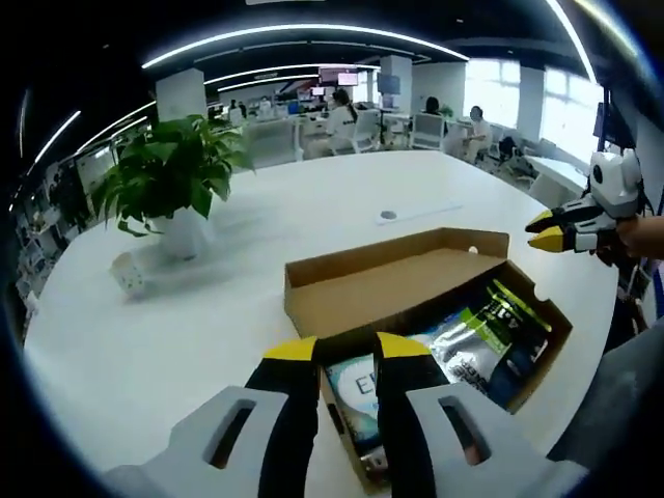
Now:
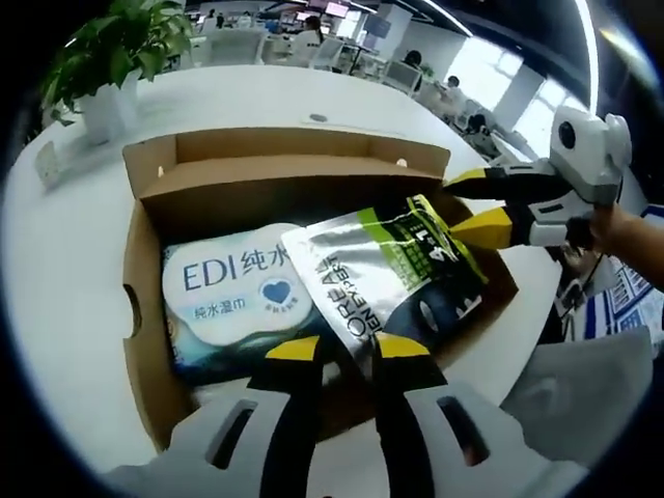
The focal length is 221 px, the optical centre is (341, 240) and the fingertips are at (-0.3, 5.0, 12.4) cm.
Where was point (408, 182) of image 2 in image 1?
[485, 275]
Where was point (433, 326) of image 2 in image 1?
[517, 373]
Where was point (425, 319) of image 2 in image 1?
[512, 370]
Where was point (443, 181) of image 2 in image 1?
[508, 262]
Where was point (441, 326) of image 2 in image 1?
[522, 371]
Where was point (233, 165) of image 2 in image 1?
[342, 284]
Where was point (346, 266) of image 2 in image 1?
[460, 352]
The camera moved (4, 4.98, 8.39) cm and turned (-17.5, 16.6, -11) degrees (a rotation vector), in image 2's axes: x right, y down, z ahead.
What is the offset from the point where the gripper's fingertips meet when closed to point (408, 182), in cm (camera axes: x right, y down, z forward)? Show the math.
In image 1: (485, 275)
Lens distortion: too large to triangulate
Depth ≈ 20.8 cm
Right of the camera ≈ 6.7 cm
Down from the camera ≈ -5.8 cm
Offset = (right, down, depth) − fingertips = (6.7, -5.8, 20.8) − (-0.3, 5.0, 12.4) = (7.0, -10.8, 8.4) cm
If I closed now, would that point be between the fingertips? no
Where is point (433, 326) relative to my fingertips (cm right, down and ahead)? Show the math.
In image 1: (517, 373)
Lens distortion: too large to triangulate
Depth ≈ 14.0 cm
Right of the camera ≈ 6.6 cm
Down from the camera ≈ 6.2 cm
Offset = (right, down, depth) − fingertips = (6.6, 6.2, 14.0) − (-0.3, 5.0, 12.4) = (6.9, 1.2, 1.6) cm
If I closed now, would that point be between the fingertips? no
